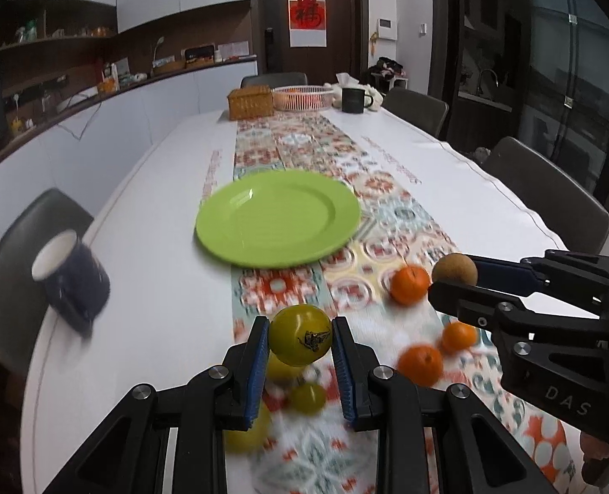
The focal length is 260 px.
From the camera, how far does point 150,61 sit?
1420 mm

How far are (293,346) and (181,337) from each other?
16.8 cm

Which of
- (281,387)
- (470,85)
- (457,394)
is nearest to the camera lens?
(457,394)

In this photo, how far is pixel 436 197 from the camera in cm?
40.3

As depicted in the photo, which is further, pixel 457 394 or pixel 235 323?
pixel 235 323

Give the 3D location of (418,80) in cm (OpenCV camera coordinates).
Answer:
(90.6, -134.0, 161.7)

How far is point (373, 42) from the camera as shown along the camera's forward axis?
5.573ft

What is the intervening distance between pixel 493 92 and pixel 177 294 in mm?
3368

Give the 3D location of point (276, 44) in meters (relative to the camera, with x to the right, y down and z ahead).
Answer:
(-0.234, -1.770, 1.747)

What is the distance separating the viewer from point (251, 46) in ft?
5.16

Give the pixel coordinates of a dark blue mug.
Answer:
[73,282]

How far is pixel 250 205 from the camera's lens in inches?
14.62

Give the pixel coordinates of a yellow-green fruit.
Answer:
(300, 339)

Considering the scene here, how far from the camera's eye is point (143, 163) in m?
0.58

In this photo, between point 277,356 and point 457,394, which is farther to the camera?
point 277,356

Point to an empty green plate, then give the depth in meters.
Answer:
[278,218], 0.348 meters

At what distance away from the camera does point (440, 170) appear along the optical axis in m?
0.49

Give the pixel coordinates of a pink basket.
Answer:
[302,96]

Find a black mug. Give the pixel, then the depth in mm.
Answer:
(354, 100), 819 mm

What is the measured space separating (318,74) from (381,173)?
2118 millimetres

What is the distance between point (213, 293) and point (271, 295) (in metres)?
0.06

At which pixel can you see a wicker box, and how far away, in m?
(250,101), 0.779 m

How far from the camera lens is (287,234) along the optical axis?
0.32m
